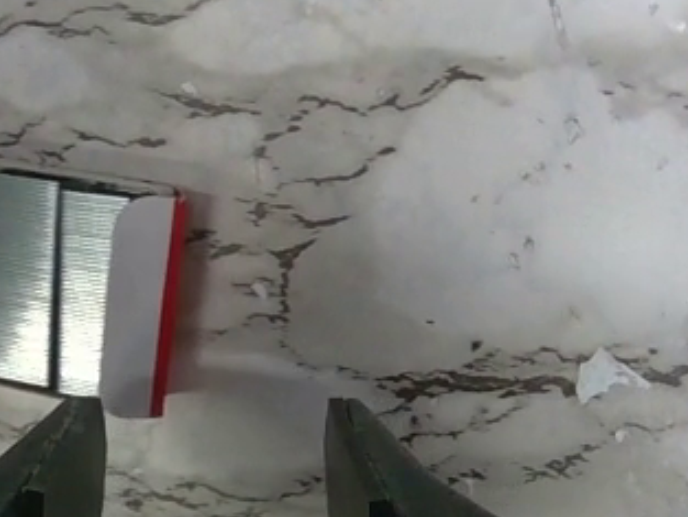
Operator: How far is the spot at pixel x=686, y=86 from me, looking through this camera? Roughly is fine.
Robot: 14 cm
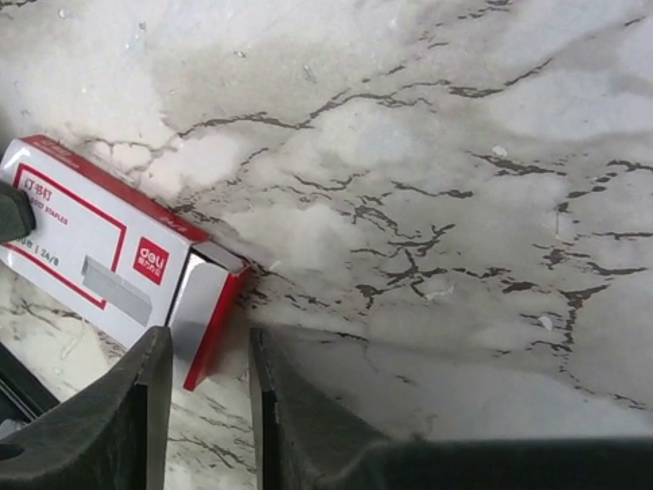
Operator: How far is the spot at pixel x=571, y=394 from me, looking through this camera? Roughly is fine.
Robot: 12 cm
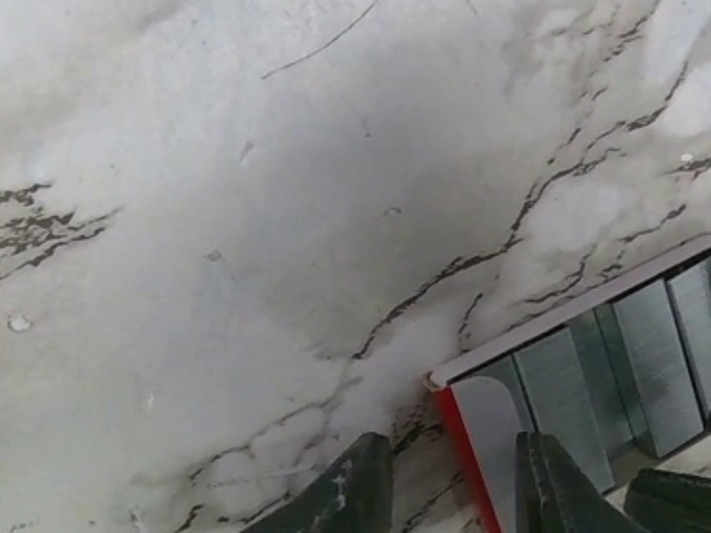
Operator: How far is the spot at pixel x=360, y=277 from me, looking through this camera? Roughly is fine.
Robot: 15 cm
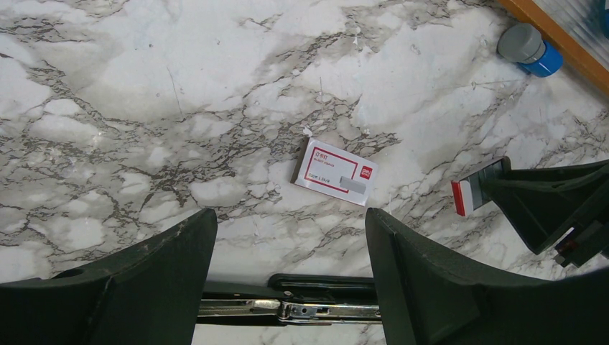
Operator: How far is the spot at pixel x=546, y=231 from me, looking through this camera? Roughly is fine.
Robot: 26 cm
